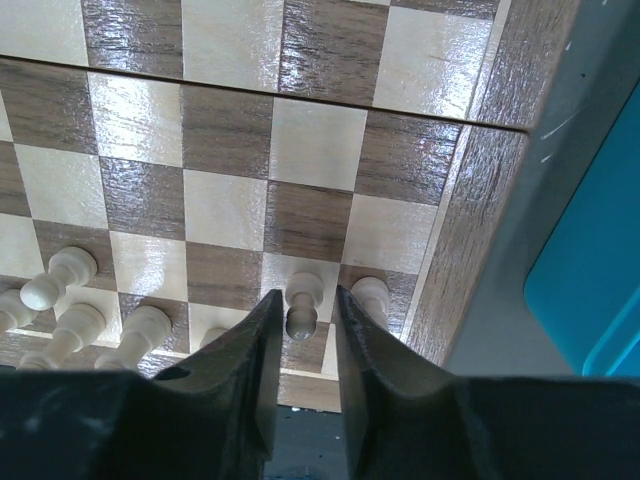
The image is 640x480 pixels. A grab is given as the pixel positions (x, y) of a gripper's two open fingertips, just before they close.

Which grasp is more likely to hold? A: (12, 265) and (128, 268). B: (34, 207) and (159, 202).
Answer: A

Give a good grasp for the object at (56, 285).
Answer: [[19, 270], [122, 266]]

